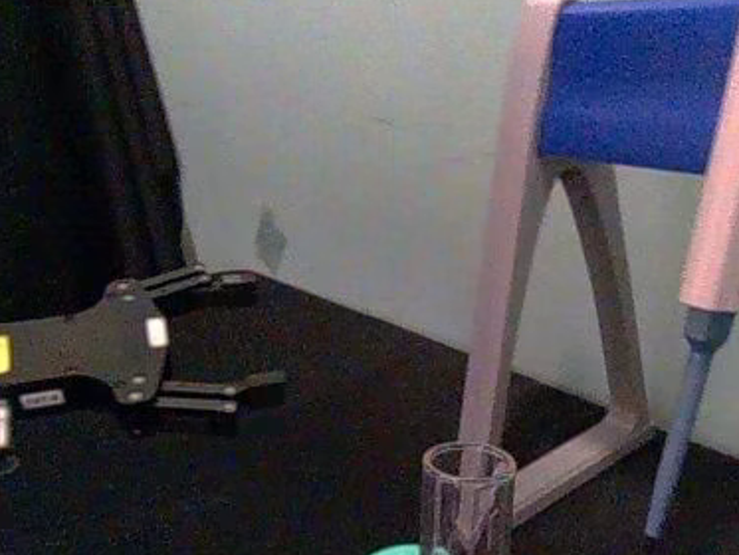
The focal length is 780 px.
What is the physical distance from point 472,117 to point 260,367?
10.70 inches

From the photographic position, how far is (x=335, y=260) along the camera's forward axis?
796 mm

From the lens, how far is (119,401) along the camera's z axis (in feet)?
1.176

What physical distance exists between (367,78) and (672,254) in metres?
0.311

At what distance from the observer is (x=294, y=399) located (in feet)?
1.988

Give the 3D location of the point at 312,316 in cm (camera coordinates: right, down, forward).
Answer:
(-5.6, 3.9, 77.9)

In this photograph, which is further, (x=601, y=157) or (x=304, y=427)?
(x=304, y=427)

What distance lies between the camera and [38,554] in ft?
1.472

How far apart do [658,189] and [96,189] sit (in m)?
0.758

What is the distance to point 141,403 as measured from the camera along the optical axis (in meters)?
0.360

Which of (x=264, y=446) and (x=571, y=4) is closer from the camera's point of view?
(x=571, y=4)

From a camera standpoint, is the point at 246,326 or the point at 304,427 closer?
the point at 304,427

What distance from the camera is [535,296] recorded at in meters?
0.582

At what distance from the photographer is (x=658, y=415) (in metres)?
0.506

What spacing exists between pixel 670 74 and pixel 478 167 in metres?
0.284

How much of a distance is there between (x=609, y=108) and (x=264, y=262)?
0.621 meters

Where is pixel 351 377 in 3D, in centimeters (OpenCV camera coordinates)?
(-1.4, 8.2, 63.5)

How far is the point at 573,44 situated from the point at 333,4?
36.3 cm

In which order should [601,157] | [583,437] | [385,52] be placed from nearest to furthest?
[601,157]
[583,437]
[385,52]

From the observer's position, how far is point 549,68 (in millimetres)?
364

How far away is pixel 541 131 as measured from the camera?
36.9cm

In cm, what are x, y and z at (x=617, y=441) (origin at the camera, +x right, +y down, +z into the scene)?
(15.6, 10.3, 47.5)

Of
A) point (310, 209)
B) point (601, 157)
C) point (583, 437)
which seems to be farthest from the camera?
point (310, 209)
